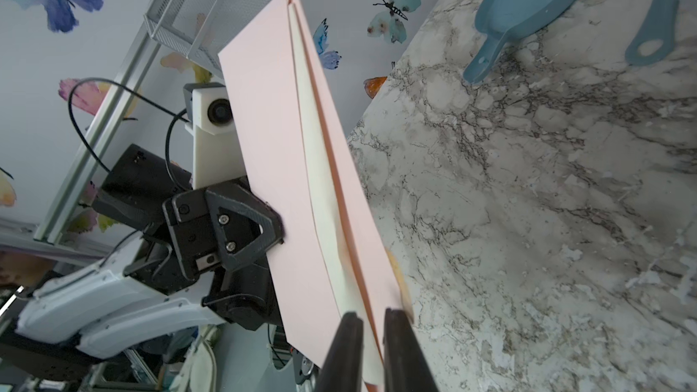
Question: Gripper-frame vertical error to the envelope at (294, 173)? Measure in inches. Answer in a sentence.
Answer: In the gripper's own frame, the vertical correction needed to align with the envelope at (294, 173) is 0.8 inches up.

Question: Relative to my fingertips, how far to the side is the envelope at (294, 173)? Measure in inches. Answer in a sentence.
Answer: For the fingers to line up with the envelope at (294, 173), the hand should shift 1.5 inches to the left.

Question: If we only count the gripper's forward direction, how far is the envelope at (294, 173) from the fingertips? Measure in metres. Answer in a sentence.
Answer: The axial distance from the jaws to the envelope at (294, 173) is 0.065 metres.

